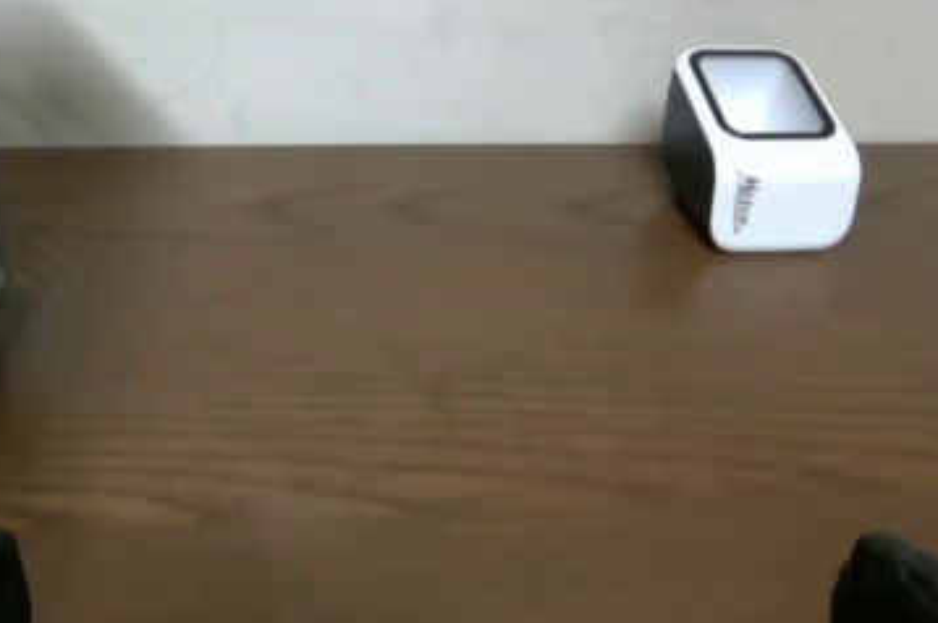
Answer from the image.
how far left or right do the fingers have to go to be in line with the scanner
(Unit: centimetres)
18.8 cm to the right
How far is it, along the gripper's heading, from the fingertips to the scanner in centimetres?
38.6 cm
